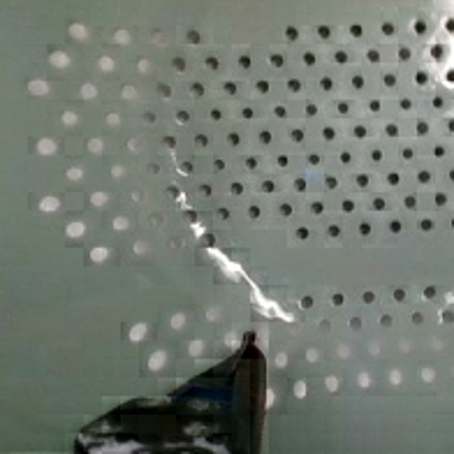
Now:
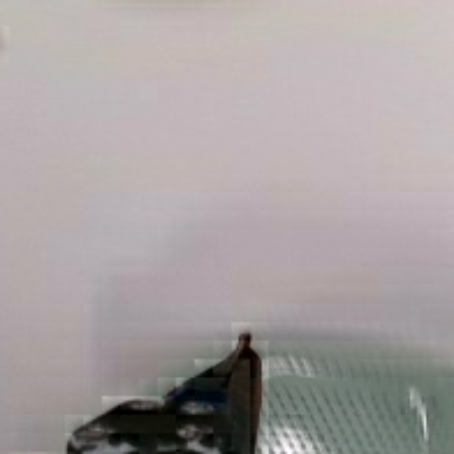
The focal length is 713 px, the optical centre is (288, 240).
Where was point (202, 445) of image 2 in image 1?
on the gripper
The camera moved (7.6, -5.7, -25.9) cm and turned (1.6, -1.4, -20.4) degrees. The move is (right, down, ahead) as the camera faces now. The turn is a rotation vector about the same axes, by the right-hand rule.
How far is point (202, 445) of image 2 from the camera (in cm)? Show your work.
Same point in image 1: it moves with the camera, so can't triangulate
Depth by eye ≈ 11.0 cm
